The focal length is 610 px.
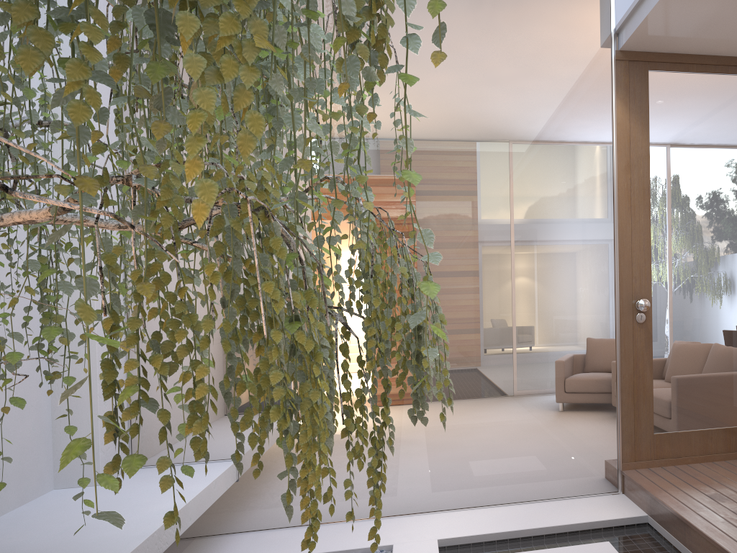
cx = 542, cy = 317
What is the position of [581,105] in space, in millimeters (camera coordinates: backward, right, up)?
(-3496, 221, 1224)

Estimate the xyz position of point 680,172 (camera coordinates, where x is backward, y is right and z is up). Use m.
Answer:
(-3.64, 0.83, 0.87)

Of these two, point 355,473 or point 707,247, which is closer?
point 355,473

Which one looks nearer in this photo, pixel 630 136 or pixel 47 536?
pixel 47 536

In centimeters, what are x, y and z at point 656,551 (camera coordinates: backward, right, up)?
(-286, 57, -110)

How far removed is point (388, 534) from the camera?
306 centimetres

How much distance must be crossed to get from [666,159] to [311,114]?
8.29 feet

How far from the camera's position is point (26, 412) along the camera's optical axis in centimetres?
253

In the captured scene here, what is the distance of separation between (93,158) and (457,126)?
2.17m

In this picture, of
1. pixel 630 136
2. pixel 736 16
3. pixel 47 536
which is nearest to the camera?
pixel 47 536

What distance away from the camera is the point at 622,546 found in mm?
2931

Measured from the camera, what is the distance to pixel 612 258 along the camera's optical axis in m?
3.55

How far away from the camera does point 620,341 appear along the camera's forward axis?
11.7 ft

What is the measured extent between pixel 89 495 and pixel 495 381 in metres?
1.91

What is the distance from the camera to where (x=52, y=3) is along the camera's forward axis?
2.39 ft

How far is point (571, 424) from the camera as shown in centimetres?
351

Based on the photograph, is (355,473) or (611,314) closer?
(355,473)

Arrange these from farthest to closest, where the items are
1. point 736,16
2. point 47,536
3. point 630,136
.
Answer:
point 630,136 → point 736,16 → point 47,536

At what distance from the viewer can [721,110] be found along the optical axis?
3685 millimetres

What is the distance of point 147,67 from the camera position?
0.62 meters

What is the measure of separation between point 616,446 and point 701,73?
228cm

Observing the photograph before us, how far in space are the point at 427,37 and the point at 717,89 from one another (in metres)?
1.74

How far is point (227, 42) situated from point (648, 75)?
11.1 feet
